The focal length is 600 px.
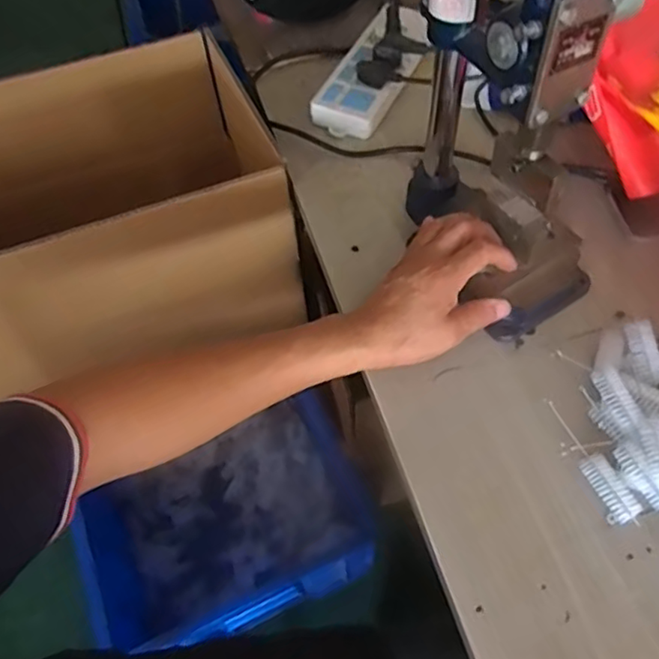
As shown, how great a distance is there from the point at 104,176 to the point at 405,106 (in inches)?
18.52

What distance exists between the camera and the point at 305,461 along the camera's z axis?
1141 mm

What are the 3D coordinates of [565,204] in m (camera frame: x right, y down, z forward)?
(0.241, -0.128, 0.598)

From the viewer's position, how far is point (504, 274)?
52.4cm

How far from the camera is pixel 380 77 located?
0.724 meters

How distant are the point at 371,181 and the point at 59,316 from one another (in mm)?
381

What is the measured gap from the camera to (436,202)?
0.595 metres

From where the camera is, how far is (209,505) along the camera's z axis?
3.729 feet

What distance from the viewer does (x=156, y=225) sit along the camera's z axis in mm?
626

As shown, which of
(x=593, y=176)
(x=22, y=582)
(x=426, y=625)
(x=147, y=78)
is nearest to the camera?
(x=426, y=625)

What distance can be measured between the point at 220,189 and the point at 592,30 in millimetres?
380

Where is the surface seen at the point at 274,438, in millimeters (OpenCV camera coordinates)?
(-105, 212, 1161)

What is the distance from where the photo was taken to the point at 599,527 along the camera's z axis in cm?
43.6

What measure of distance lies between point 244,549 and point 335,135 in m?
0.753

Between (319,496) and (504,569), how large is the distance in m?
0.713

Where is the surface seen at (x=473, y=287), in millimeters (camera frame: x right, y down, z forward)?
(126, -37, 515)

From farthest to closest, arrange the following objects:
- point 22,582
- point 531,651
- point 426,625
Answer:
point 22,582 > point 426,625 > point 531,651

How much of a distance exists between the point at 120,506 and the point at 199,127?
0.700 m

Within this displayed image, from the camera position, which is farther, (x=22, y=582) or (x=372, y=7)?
(x=22, y=582)

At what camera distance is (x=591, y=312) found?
544 mm

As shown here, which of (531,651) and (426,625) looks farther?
(426,625)

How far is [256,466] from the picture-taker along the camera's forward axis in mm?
1152

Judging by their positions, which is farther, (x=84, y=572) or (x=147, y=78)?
(x=84, y=572)
